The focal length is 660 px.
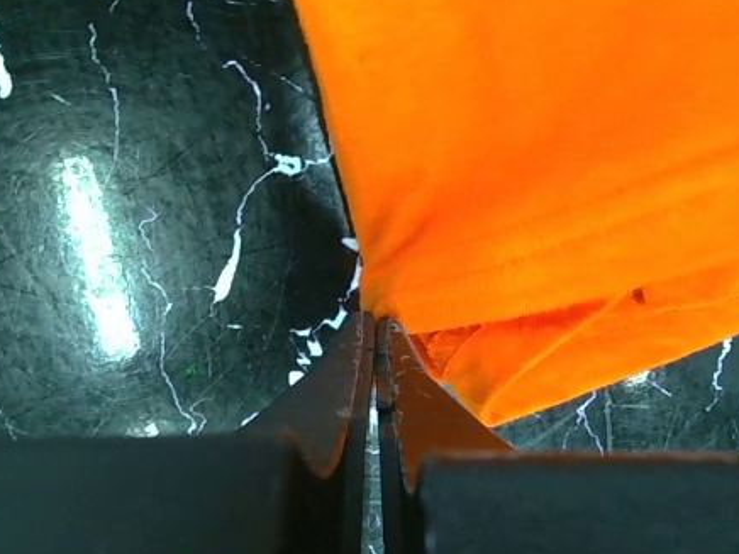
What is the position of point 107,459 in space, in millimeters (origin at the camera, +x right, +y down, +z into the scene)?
(-13, 9, 34)

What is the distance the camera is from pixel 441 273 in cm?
15.1

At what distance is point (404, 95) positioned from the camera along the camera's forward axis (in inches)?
5.88

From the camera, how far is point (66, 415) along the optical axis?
17.0 centimetres

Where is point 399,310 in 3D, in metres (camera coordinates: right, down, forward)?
(0.007, 0.007, 0.149)

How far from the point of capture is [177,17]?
15.2 centimetres

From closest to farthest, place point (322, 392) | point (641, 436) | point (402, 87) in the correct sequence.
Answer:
point (322, 392), point (402, 87), point (641, 436)

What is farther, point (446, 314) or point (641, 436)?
point (641, 436)

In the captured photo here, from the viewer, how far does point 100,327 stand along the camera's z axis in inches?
6.54

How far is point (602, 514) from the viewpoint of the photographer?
35 millimetres

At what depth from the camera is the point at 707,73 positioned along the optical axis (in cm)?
15.6

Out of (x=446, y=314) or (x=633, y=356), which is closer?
(x=446, y=314)

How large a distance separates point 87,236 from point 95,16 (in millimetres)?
51

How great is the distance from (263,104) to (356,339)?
0.216 feet

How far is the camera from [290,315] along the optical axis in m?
0.17

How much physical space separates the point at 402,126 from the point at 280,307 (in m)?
0.06

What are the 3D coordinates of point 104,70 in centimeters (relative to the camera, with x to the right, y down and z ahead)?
(-6.2, -4.8, 15.3)

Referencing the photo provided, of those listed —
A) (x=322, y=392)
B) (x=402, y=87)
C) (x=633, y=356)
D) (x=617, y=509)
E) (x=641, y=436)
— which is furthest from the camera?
(x=641, y=436)

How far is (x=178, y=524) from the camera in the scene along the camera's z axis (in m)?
0.04

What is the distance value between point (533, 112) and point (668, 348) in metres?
0.08

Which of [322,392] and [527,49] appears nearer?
[322,392]

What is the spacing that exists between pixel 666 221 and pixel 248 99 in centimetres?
10.5

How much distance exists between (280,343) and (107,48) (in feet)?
0.27
